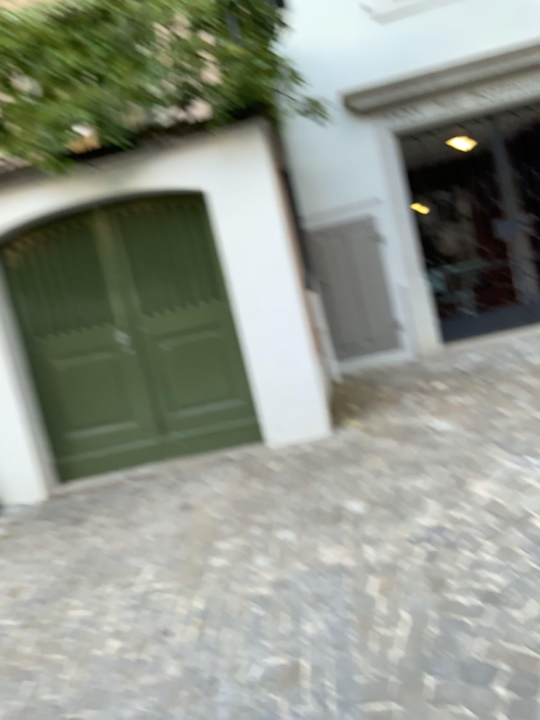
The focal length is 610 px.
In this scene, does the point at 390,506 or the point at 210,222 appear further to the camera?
the point at 210,222

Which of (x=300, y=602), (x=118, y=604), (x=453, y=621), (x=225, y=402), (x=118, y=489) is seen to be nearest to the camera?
(x=453, y=621)

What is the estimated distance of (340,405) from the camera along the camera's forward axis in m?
4.40

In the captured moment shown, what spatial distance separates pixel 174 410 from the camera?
4371 mm

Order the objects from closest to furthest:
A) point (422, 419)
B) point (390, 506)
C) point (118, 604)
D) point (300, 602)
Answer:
point (300, 602)
point (118, 604)
point (390, 506)
point (422, 419)

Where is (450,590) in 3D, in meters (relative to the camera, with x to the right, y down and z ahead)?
(0.63, 0.83, 2.12)

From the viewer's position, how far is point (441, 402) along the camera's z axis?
3.89m

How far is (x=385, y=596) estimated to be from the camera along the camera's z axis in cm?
218

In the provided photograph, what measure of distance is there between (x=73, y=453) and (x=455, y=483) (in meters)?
2.82

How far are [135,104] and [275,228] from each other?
1163mm

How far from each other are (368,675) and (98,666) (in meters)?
1.00

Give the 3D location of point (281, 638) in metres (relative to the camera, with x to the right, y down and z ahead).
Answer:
(0.04, 0.99, 2.10)

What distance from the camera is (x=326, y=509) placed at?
2908mm

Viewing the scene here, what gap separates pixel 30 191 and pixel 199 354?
61.3 inches

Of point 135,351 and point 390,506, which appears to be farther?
point 135,351

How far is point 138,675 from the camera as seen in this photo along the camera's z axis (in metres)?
2.10

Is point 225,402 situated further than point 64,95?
Yes

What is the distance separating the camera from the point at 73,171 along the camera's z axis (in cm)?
399

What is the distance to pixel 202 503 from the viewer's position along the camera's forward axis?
335 cm

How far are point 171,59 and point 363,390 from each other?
103 inches

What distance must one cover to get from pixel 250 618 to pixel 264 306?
219 centimetres

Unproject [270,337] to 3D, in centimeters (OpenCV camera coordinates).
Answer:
(1, -10, 404)

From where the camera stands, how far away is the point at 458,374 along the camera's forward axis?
172 inches
